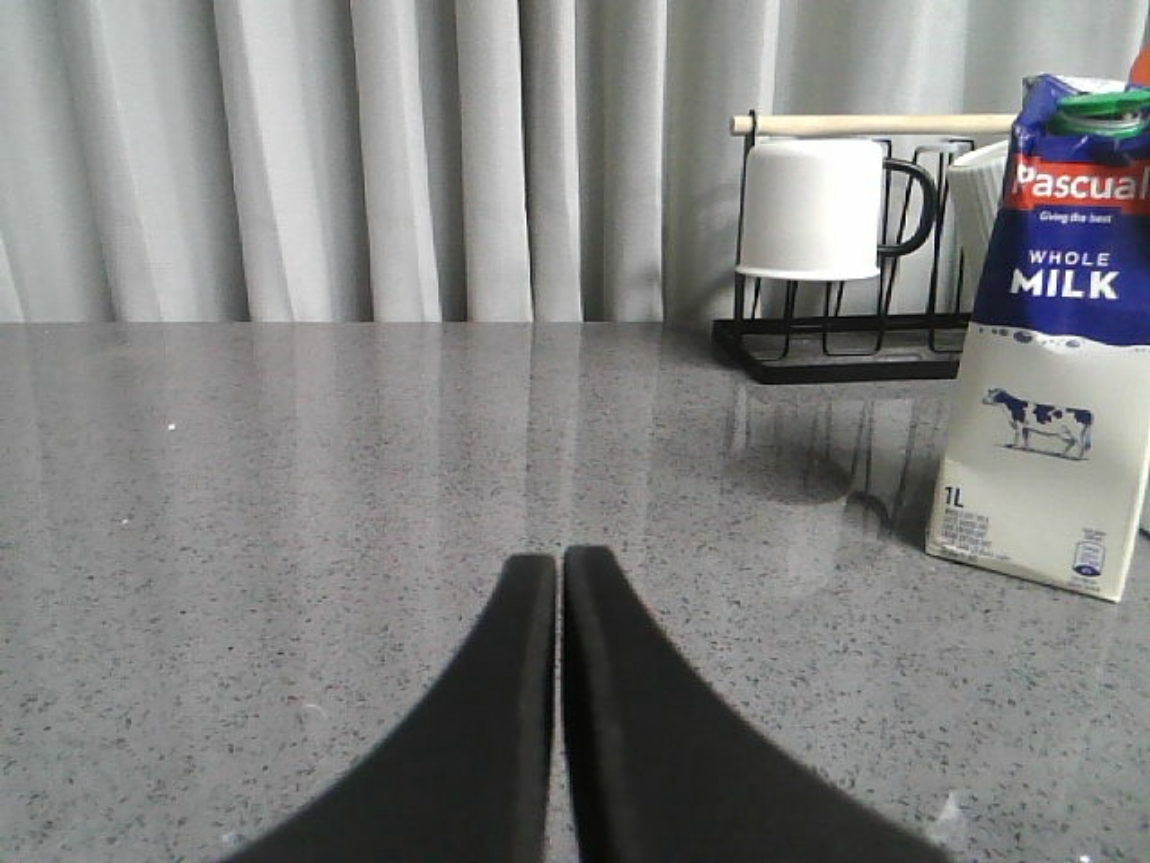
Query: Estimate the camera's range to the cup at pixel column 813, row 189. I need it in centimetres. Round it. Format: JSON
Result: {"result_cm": 57}
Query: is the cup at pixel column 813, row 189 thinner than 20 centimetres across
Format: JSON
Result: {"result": true}
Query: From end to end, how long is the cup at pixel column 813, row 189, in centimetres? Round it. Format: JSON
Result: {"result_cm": 13}
